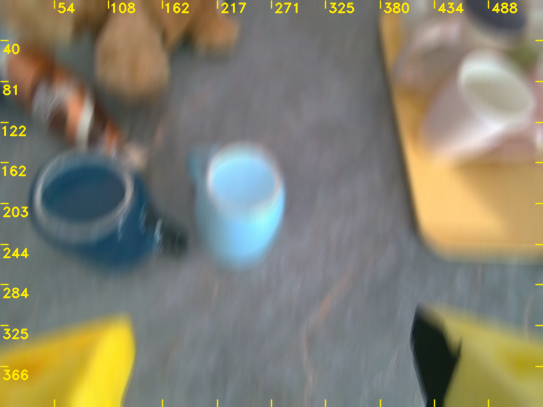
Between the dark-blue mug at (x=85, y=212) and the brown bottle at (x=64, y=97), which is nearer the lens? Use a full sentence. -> For the brown bottle at (x=64, y=97) versus the dark-blue mug at (x=85, y=212), closer to the camera is the dark-blue mug.
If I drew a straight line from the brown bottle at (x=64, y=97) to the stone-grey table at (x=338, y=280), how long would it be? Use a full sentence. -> A string stretched from the brown bottle at (x=64, y=97) to the stone-grey table at (x=338, y=280) would measure 32.2 cm.
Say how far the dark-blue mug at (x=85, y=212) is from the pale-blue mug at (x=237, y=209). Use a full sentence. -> The 3D distance between the dark-blue mug at (x=85, y=212) and the pale-blue mug at (x=237, y=209) comes to 11.3 cm.
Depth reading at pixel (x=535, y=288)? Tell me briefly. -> The camera sees pixel (x=535, y=288) at a depth of 36.9 cm.
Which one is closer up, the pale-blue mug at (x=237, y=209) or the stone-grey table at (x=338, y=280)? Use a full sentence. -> In the comparison between the pale-blue mug at (x=237, y=209) and the stone-grey table at (x=338, y=280), the closer to the camera is the pale-blue mug.
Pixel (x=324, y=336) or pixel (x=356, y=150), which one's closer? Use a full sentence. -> Between pixel (x=356, y=150) and pixel (x=324, y=336), the one more in the foreground is pixel (x=324, y=336).
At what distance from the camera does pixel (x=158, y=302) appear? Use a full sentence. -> The estimated depth of pixel (x=158, y=302) from the camera is 30.8 cm.
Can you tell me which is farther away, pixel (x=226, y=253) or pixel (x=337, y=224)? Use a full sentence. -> Between pixel (x=226, y=253) and pixel (x=337, y=224), the object deeper in the scene is pixel (x=337, y=224).
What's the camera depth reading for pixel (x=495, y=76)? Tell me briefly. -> The camera is separated from pixel (x=495, y=76) by 35.5 cm.
